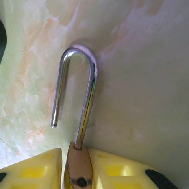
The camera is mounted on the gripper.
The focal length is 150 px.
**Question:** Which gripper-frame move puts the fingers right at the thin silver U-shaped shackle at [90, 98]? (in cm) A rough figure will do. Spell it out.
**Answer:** right one centimetre / up four centimetres / back zero centimetres

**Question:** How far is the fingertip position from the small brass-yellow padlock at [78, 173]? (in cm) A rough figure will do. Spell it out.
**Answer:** two centimetres

